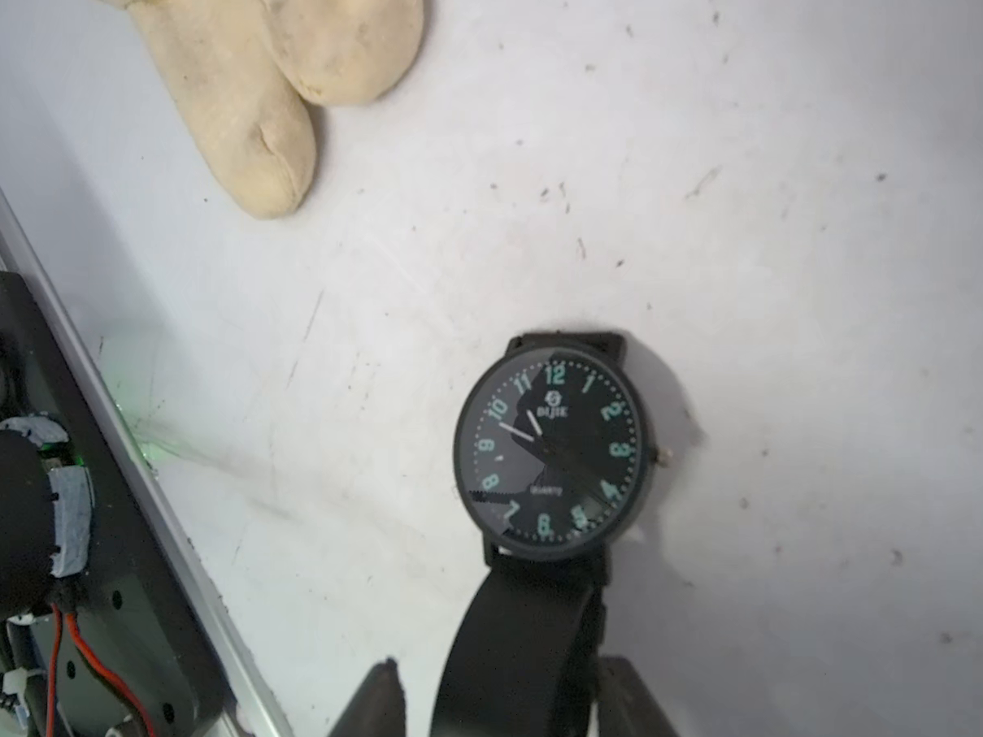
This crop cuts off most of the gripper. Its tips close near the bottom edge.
Question: how far forward must the claw go to be level with the black watch at pixel (553, 452)
Answer in a sentence.
Answer: In the gripper's forward direction, the gap from the tips to the black watch at pixel (553, 452) measures 2.7 centimeters.

Question: Where's the black watch at pixel (553, 452) relative to the claw, left or right? Answer in a sentence.
Answer: With the gripper as reference, the black watch at pixel (553, 452) sits to the right.

Question: In the image, to point at the black watch at pixel (553, 452), up or down for the end effector? Answer in a sentence.
Answer: For the fingers to point right at the black watch at pixel (553, 452), the wrist-cam view says move up.

